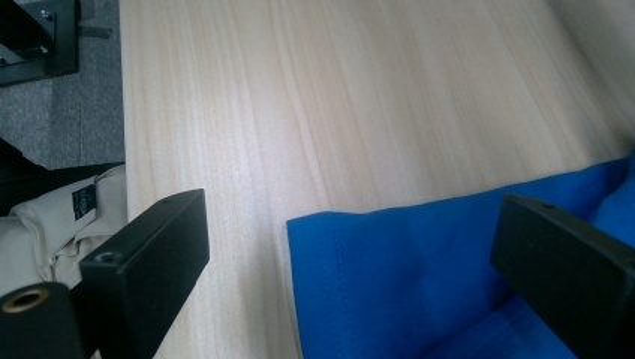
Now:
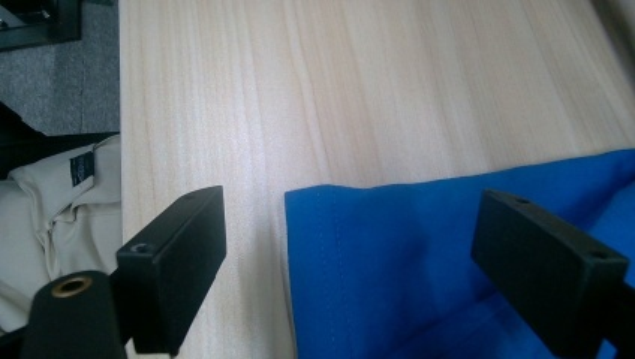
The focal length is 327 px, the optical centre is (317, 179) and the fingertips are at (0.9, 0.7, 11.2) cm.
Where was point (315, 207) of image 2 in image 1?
[317, 234]
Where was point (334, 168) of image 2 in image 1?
[333, 194]
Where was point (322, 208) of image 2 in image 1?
[323, 235]
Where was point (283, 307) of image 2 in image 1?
[291, 336]
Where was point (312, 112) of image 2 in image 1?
[309, 142]
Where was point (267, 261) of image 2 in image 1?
[272, 288]
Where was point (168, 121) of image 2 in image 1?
[171, 157]
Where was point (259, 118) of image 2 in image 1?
[259, 151]
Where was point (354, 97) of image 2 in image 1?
[348, 126]
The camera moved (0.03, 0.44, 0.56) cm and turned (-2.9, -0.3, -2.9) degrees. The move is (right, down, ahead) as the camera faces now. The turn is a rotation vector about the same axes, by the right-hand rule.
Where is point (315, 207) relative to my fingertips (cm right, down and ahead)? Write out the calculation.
Same point in image 1: (317, 234)
Lens distortion: small
Corrected for the turn = (317, 234) rotated by (2.9, 0.3, 2.9) degrees = (316, 217)
Disparity in y = 217 − 207 = 10 px
Pixels from centre = 217 − 179 = 38 px
Depth = (focal length × move down − pixels from centre × move ahead) ÷ disparity = (327 × 0.44 − 38 × 0.56) ÷ 10 = (143.88 − 21.28) ÷ 10 = 122.6 ÷ 10 = 12.3 cm
Right of the camera = (x − centre x) × depth ÷ focal length = (315 − 317) × 12.3 ÷ 327 = -0.1 cm
Down from the camera = (y − centre y) × depth ÷ focal length = (207 − 179) × 12.3 ÷ 327 = 1.1 cm
From the fingertips = (right, down, depth) − fingertips = (-0.1, 1.1, 12.3) − (0.9, 0.7, 11.2) = (-1.0, 0.4, 1.1) cm
Would the fingertips close on that exact spot? maybe
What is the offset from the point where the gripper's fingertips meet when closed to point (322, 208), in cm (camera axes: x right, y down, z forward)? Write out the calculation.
Same point in image 1: (323, 235)
Lens distortion: small
Corrected for the turn = (323, 235) rotated by (2.9, 0.3, 2.9) degrees = (322, 218)
Disparity in y = 218 − 208 = 10 px
Pixels from centre = 218 − 179 = 39 px
Depth = (focal length × move down − pixels from centre × move ahead) ÷ disparity = (327 × 0.44 − 39 × 0.56) ÷ 10 = (143.88 − 21.84) ÷ 10 = 122.04 ÷ 10 = 12.2 cm
Right of the camera = (x − centre x) × depth ÷ focal length = (322 − 317) × 12.2 ÷ 327 = 0.2 cm
Down from the camera = (y − centre y) × depth ÷ focal length = (208 − 179) × 12.2 ÷ 327 = 1.1 cm
From the fingertips = (right, down, depth) − fingertips = (0.2, 1.1, 12.2) − (0.9, 0.7, 11.2) = (-0.7, 0.4, 1.0) cm
Would the fingertips close on that exact spot? maybe
